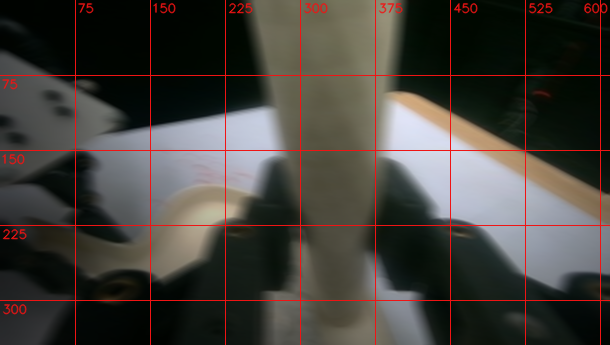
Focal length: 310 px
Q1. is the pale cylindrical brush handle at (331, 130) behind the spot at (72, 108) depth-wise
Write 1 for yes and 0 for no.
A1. 0

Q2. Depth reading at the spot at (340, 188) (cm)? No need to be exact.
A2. 7 cm

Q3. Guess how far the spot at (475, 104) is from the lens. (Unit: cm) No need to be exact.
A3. 134 cm

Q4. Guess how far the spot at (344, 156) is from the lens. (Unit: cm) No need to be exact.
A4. 7 cm

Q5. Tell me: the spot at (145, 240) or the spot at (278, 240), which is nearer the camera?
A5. the spot at (278, 240)

